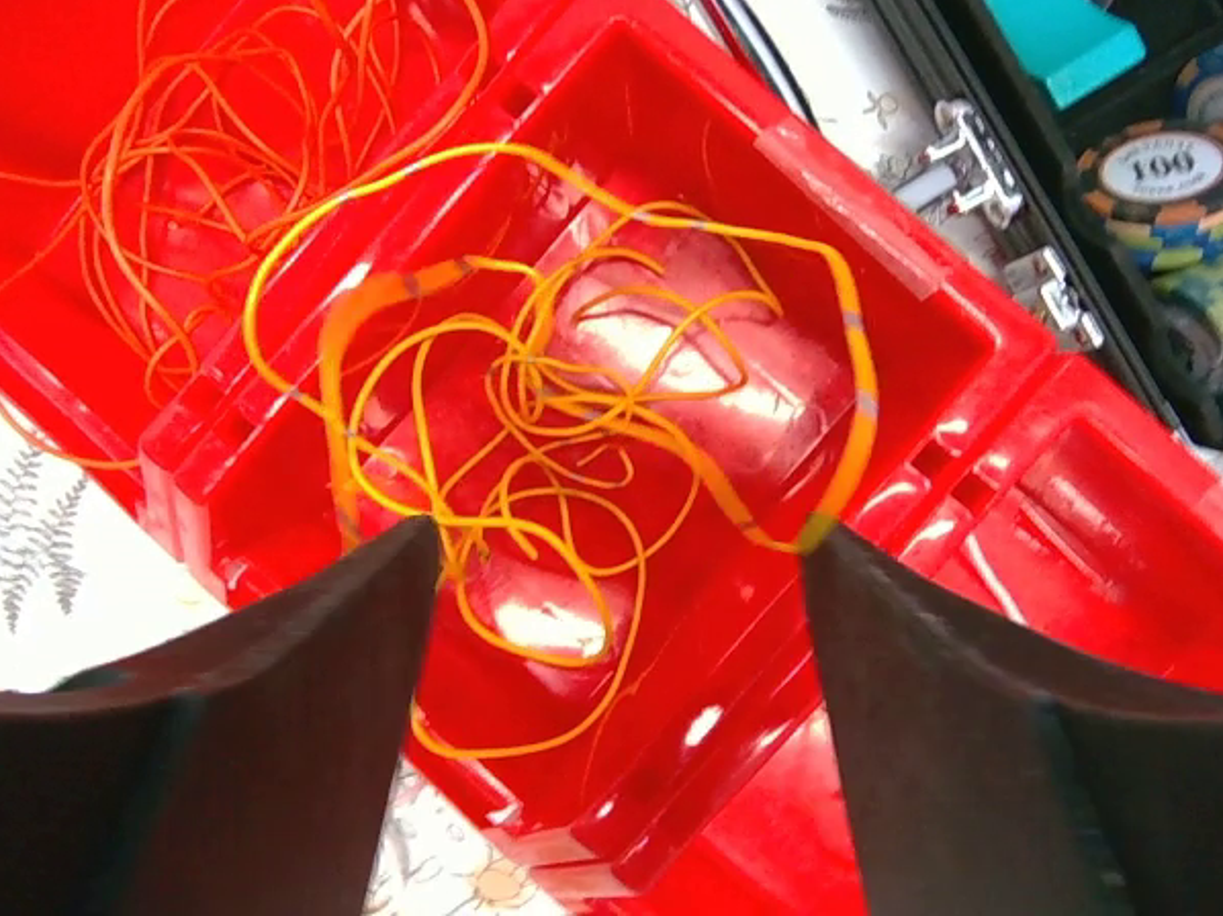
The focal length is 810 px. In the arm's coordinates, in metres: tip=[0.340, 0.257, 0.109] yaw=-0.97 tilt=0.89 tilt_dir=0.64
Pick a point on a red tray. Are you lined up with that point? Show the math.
Red tray: pixel (50, 78)
Spot straight below the gripper: (639, 505)
Error right in the image ≈ -0.153 m
Error up in the image ≈ 0.113 m
Image right, in the arm's axes = (cos(yaw), sin(yaw)) = (cos(-0.97), sin(-0.97)) = (0.565, -0.825)
Image up, in the arm's axes = (-sin(yaw), cos(yaw)) = (0.825, 0.565)
Move = error right * image right + error up * image up = -0.153 * (0.565, -0.825) + 0.113 * (0.825, 0.565) = (0.007, 0.190) m
New position = tip + move = (0.340, 0.257) + (0.007, 0.190) = (0.347, 0.447) m
Length of the move = sqrt(0.007^2 + 0.190^2) = 0.190 m
Lined up (within 0.02 m)? 0.190 >= 0.02, so no
